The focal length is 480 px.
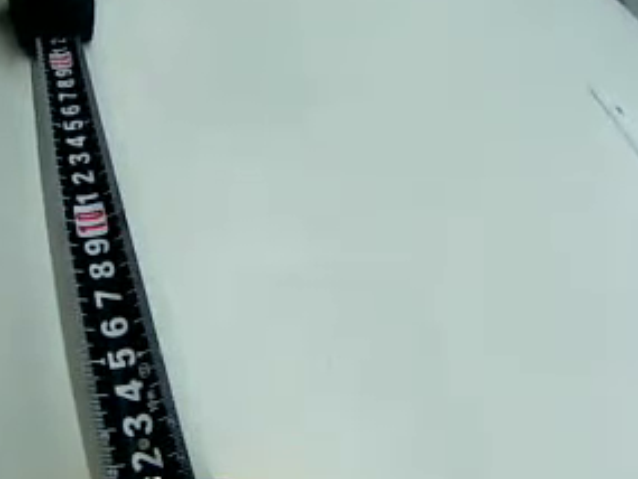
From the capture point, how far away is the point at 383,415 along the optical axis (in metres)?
0.152

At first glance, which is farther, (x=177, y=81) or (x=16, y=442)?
(x=177, y=81)

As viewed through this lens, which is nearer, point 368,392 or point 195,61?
point 368,392

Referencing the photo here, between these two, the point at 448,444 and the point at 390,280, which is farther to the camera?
the point at 390,280

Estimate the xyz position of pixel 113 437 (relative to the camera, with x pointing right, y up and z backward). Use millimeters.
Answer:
(-53, -54, -110)

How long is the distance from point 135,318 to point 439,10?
34.2 cm

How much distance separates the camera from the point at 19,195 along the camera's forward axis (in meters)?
0.155

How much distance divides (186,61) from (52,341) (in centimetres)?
15.7

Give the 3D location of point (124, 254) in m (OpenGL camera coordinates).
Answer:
(-0.062, -0.004, -0.143)

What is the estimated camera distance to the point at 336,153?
21.2cm

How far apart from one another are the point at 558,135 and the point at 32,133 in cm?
31.4

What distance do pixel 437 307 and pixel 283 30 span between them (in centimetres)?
18.1

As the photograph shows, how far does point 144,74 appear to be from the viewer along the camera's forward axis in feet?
0.691

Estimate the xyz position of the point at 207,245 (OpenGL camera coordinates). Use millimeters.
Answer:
(-40, -2, -167)

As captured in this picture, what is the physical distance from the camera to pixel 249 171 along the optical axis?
0.192 meters

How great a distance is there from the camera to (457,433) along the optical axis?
0.156 meters

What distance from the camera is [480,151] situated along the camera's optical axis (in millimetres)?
248

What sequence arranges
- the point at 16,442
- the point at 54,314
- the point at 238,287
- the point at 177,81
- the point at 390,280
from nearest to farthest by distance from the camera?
the point at 16,442, the point at 54,314, the point at 238,287, the point at 390,280, the point at 177,81

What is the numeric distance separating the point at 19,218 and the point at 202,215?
2.77 inches

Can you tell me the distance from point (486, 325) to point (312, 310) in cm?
7.6

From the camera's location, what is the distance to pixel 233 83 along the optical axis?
0.222m

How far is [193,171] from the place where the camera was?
18.4 centimetres

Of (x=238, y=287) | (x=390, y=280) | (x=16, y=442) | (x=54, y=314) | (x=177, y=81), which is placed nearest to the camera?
(x=16, y=442)
